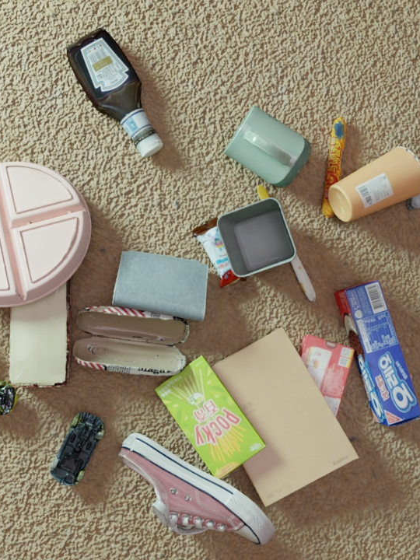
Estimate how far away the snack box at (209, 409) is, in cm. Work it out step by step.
Edge pixels: (178, 373), (242, 464)
Physical size: about 15.8 cm
Size in pixels = sqrt((242 - 178)^2 + (464 - 373)^2) = 111 px
Focal length: about 710 px
Depth = focal length * physical size / size in pixels = 710 * 15.8 / 111 = 101.1 cm
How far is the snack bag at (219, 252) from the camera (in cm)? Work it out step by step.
Edge pixels: (203, 223), (233, 283)
Physical size: about 9.9 cm
Size in pixels = sqrt((233 - 203)^2 + (283 - 223)^2) = 67 px
Depth = focal length * physical size / size in pixels = 710 * 9.9 / 67 = 104.9 cm
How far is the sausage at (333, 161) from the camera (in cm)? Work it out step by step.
Edge pixels: (340, 117), (328, 218)
Physical size: about 15.2 cm
Size in pixels = sqrt((340 - 328)^2 + (218 - 117)^2) = 102 px
Depth = focal length * physical size / size in pixels = 710 * 15.2 / 102 = 105.8 cm
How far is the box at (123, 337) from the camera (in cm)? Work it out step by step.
Edge pixels: (73, 343), (185, 357)
Physical size: about 16.0 cm
Size in pixels = sqrt((185 - 73)^2 + (357 - 343)^2) = 113 px
Depth = focal length * physical size / size in pixels = 710 * 16.0 / 113 = 100.5 cm
